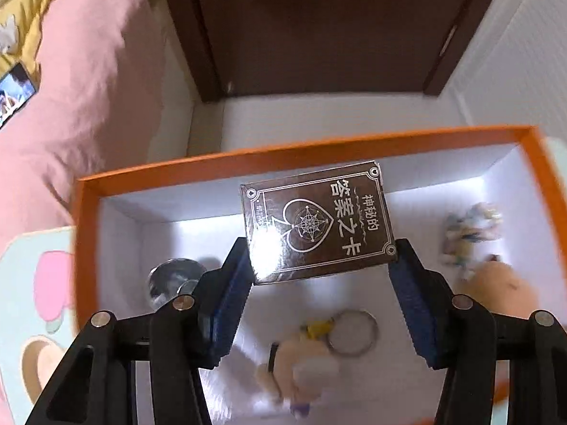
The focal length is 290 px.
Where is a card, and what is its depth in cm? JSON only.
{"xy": [323, 222], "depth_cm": 9.8}
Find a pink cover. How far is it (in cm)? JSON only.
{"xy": [94, 113], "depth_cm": 32.7}
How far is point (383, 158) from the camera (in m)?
0.136
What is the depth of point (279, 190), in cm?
10.2
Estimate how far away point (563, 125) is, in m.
0.469
